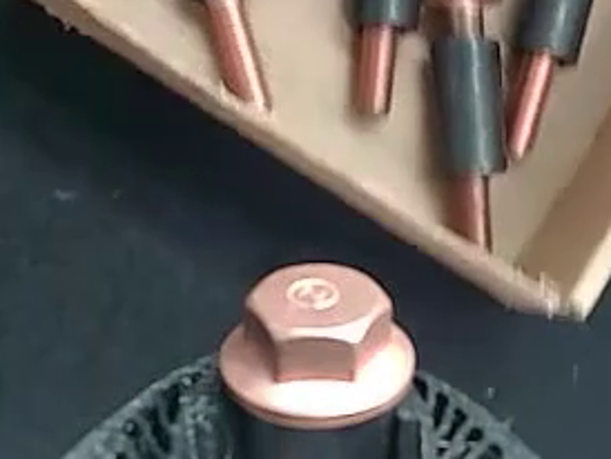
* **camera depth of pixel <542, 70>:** 11 in
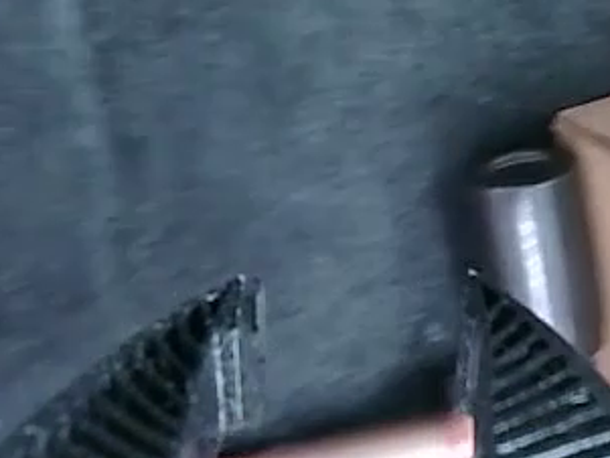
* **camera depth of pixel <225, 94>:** 6 in
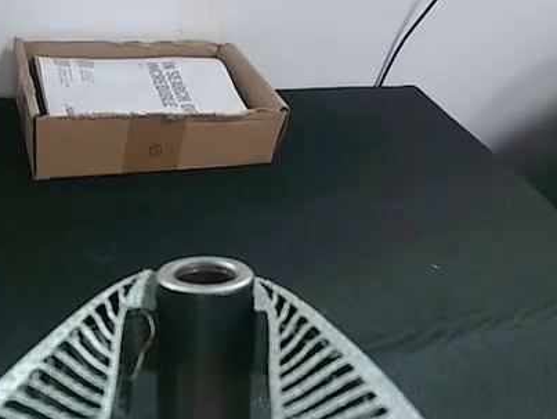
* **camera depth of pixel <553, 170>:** 32 in
